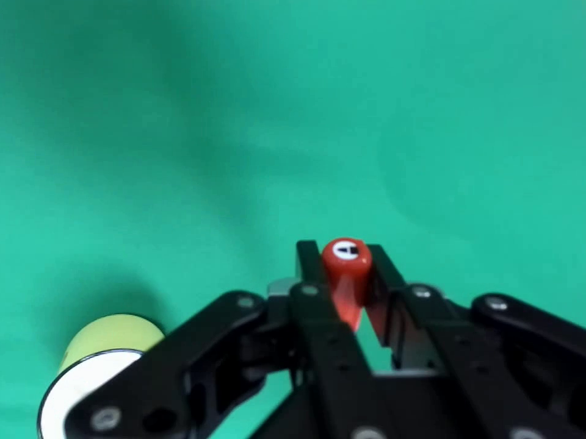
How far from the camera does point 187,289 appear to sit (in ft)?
1.25

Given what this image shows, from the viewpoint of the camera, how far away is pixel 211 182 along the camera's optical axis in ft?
1.23

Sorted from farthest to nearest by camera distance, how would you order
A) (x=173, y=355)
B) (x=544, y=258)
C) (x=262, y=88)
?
(x=544, y=258) → (x=262, y=88) → (x=173, y=355)

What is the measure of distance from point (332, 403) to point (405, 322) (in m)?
0.05

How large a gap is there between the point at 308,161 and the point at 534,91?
0.825 ft

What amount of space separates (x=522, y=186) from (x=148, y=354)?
0.48 m

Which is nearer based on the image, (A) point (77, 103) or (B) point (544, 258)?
(A) point (77, 103)

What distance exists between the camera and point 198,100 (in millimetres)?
361

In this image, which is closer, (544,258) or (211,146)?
(211,146)

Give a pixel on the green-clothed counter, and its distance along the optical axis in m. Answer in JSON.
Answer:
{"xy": [113, 164], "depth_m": 0.345}

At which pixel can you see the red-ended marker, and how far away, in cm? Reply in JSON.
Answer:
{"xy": [348, 274], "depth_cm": 15.3}

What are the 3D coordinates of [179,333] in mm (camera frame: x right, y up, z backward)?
(-27, -27, -105)

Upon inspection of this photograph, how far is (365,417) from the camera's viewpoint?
0.244 ft

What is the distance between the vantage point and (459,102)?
17.55 inches

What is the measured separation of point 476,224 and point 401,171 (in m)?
0.11

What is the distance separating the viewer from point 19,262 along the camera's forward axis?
33.1cm

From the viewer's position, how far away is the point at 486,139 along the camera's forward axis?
1.517 feet

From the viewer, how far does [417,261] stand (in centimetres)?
45.9

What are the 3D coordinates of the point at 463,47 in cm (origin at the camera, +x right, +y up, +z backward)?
(16.0, 16.3, -43.8)
